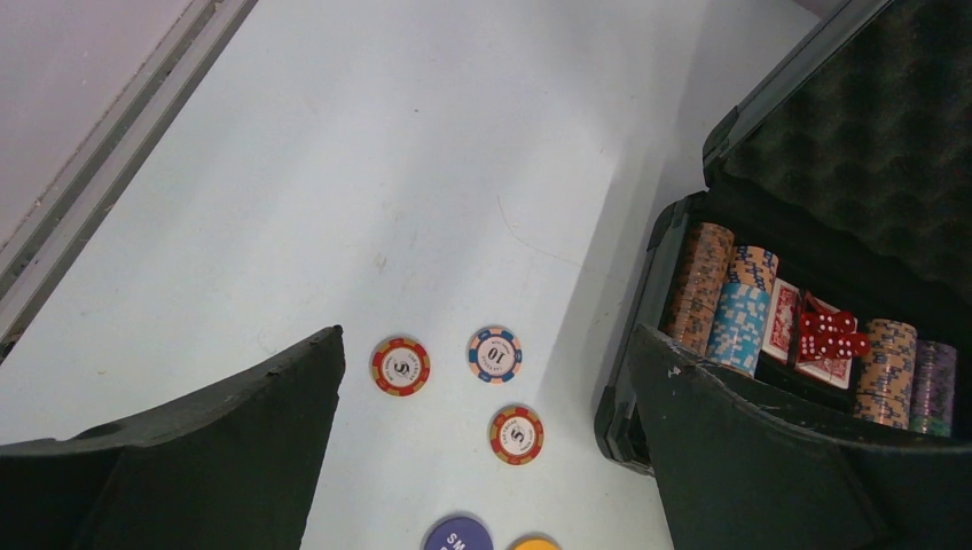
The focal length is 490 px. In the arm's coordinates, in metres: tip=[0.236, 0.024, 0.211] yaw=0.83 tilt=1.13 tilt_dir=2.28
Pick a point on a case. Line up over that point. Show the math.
Case: pixel (838, 151)
Spot straight below the gripper: (415, 371)
Error right in the image ≈ 0.283 m
Error up in the image ≈ 0.149 m
Image right, in the arm's axes = (cos(yaw), sin(yaw)) = (cos(0.83), sin(0.83)) = (0.675, 0.738)
Image up, in the arm's axes = (-sin(yaw), cos(yaw)) = (-0.738, 0.675)
Move = error right · image right + error up · image up = 0.283 · (0.675, 0.738) + 0.149 · (-0.738, 0.675) = (0.081, 0.309) m
Target = tip + move = (0.236, 0.024) + (0.081, 0.309) = (0.317, 0.333) m
Distance to move = √(0.081² + 0.309²) = 0.319 m
Lined up before the move (within 0.02 m)? 0.319 ≥ 0.02, so no
